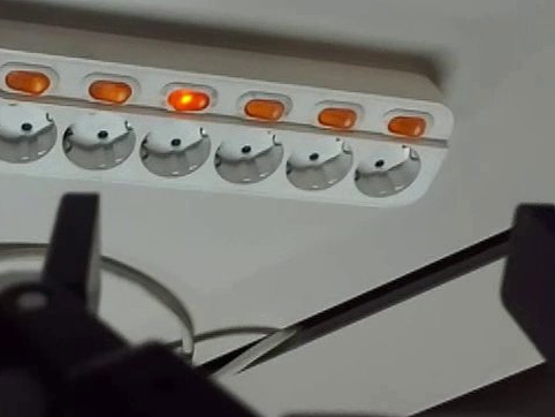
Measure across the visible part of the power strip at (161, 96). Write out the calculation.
Actual size ≈ 8.2 cm
Edges: (151, 185), (169, 39)
Apparent size = √((169 − 151)² + (185 − 39)²) = 147 px
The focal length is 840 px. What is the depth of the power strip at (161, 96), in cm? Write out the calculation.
Depth = focal length × actual size / apparent size = 840 × 8.2 / 147 = 46.9 cm
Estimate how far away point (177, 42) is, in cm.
45.6
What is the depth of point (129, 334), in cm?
60.5
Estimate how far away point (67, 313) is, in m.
0.115
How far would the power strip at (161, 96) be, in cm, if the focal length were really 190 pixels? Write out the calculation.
Depth = focal length × actual size / apparent size = 190 × 8.2 / 147 = 10.6 cm
